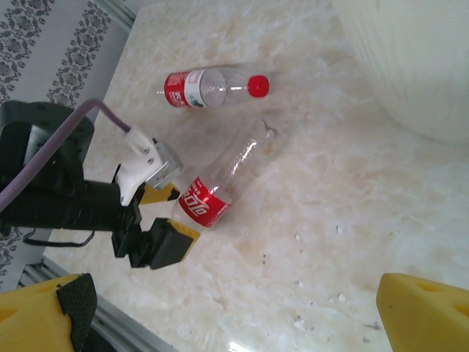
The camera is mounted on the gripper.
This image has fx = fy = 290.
1. The gripper needs to line up with the bottle located at (214, 87); what side-to-side move does that take? Report lengths in centimeters.
left 3.1
2. how far do the fingers have to go forward to get to the bottle located at (214, 87)
Report lengths in centimeters.
40.7
3. Work out how far left or right the red label located at (198, 202) is from the claw. Report lengths in centimeters.
left 4.8
4. Distance the end effector must still advance to draw even with the red label located at (198, 202)? Report lengths in centimeters.
26.2
